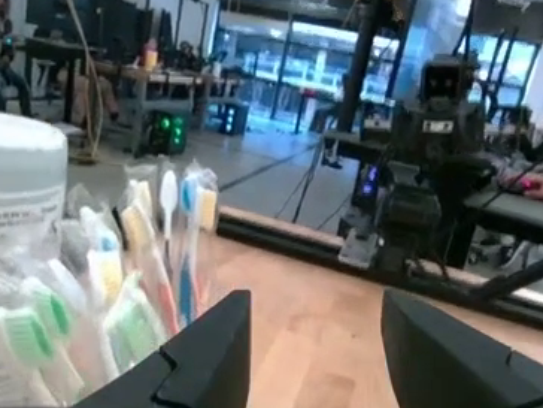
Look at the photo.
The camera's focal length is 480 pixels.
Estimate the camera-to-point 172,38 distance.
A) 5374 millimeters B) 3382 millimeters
A) 5374 millimeters

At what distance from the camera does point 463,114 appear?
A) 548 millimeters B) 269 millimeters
A) 548 millimeters

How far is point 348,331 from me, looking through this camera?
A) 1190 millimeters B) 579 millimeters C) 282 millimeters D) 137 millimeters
B) 579 millimeters

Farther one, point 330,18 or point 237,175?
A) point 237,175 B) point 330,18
B) point 330,18

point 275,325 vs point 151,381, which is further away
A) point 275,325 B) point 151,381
A) point 275,325

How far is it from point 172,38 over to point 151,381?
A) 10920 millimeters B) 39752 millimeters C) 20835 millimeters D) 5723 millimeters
D) 5723 millimeters

